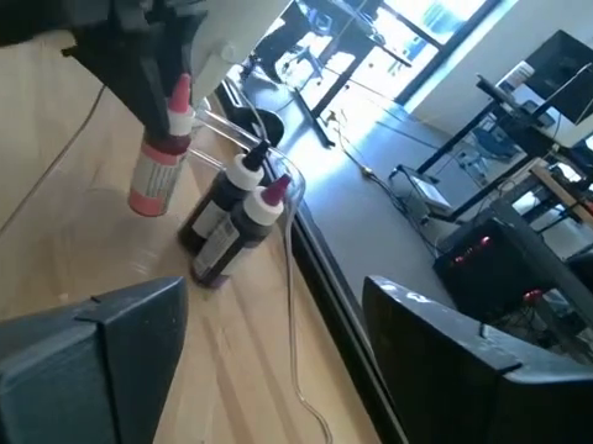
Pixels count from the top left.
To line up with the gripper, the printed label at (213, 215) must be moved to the right in this image.
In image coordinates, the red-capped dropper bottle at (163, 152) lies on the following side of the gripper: left.
